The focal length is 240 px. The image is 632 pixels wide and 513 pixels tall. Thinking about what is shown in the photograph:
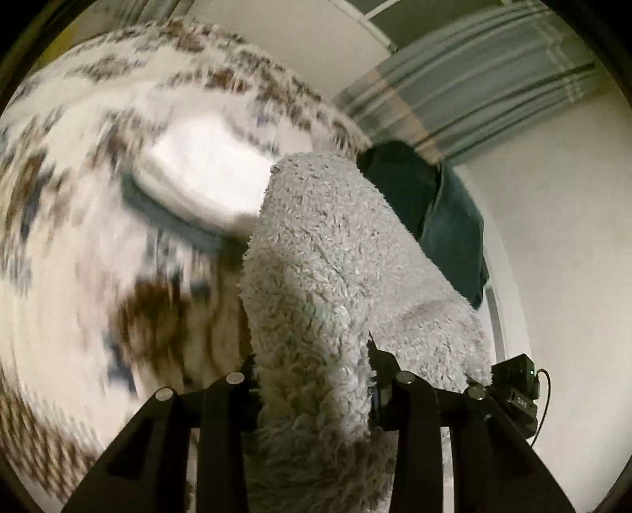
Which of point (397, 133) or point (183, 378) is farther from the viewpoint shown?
point (397, 133)

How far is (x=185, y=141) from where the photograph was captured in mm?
326

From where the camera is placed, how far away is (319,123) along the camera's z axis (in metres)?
0.965

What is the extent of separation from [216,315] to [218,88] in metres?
0.737

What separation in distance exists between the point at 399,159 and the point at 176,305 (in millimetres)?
870

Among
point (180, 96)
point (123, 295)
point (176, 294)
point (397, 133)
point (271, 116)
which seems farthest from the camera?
point (397, 133)

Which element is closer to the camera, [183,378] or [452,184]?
[183,378]

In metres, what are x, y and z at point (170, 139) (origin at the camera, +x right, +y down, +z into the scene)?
(-0.244, -0.214, 0.305)

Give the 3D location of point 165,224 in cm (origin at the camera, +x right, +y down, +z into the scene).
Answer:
(-29.4, -8.3, 39.4)

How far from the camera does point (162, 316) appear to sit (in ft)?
1.125

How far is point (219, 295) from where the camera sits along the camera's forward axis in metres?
0.436

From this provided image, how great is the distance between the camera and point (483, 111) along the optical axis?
3.482 ft

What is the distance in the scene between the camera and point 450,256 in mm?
725

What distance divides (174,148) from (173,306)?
0.266m

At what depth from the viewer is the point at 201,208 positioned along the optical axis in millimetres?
337

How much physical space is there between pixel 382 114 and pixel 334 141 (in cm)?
64.8

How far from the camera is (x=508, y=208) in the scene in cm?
100.7
